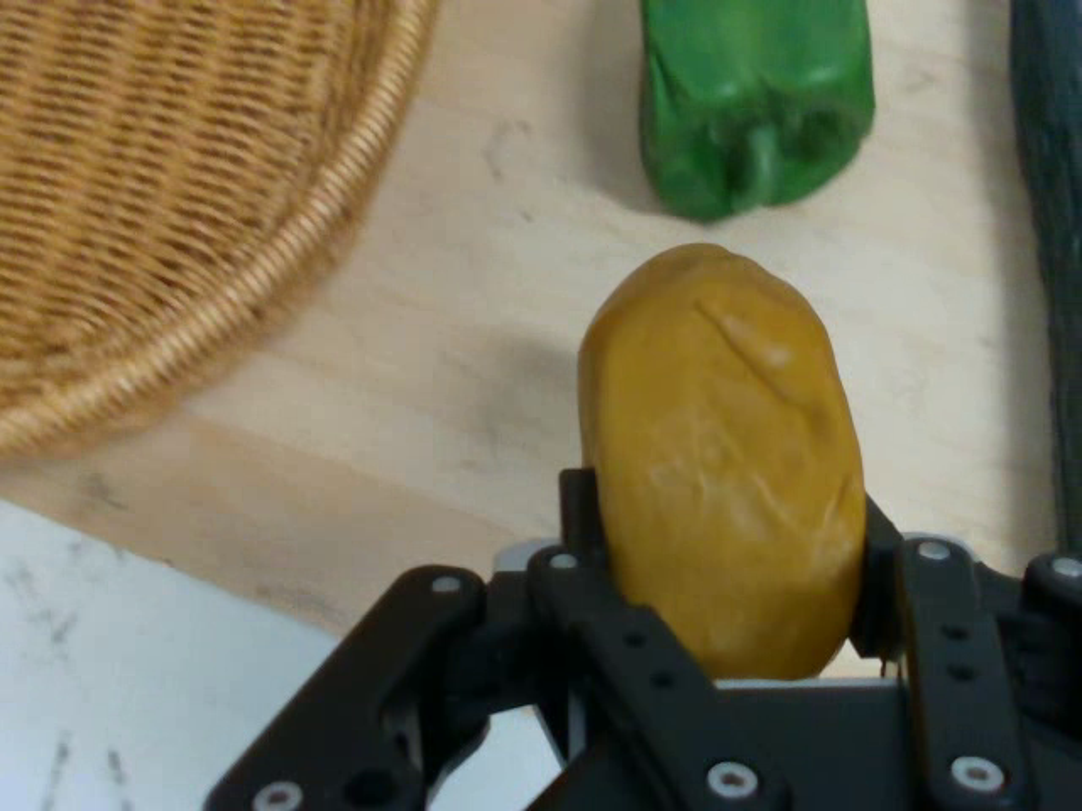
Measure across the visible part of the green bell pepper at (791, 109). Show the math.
True size ≈ 6.3 cm
Edges: (641, 109), (873, 109)
Apparent size = 873 - 641 = 232 px
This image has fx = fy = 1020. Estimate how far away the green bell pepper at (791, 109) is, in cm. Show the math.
Depth = focal length × true size / apparent size = 1020 × 6.3 / 232 = 27.7 cm
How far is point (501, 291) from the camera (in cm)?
30.9
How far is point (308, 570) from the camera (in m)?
0.286
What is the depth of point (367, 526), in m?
0.289
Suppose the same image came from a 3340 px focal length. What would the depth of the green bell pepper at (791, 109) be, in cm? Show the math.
Depth = focal length × true size / apparent size = 3340 × 6.3 / 232 = 90.7 cm
